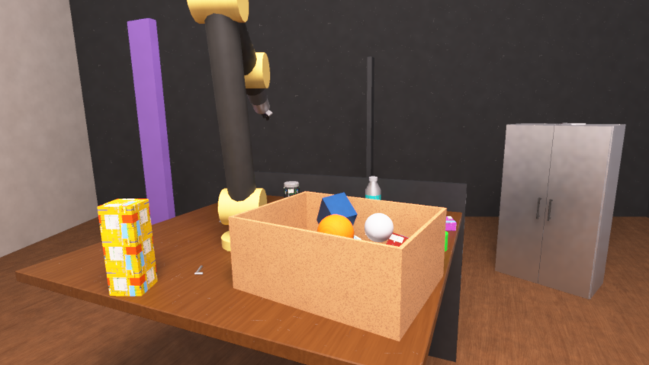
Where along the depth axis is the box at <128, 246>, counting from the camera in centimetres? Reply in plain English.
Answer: That's 78.7 cm.
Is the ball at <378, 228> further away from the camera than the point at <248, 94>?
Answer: Nope
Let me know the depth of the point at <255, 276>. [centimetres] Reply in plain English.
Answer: 79.4 cm or so.
